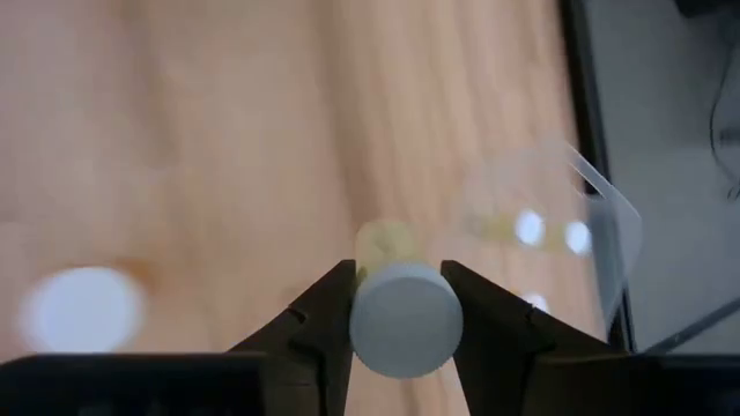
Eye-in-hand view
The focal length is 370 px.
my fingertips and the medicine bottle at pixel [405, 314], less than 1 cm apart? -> Nope.
